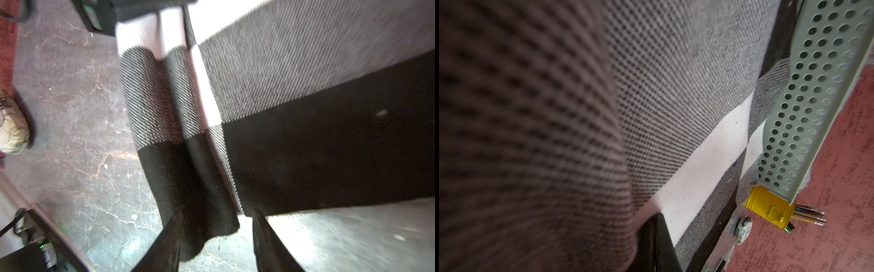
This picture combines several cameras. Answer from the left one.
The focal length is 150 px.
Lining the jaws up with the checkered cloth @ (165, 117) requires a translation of 45 mm to the left and 40 mm up.
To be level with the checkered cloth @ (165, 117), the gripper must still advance 63 mm.
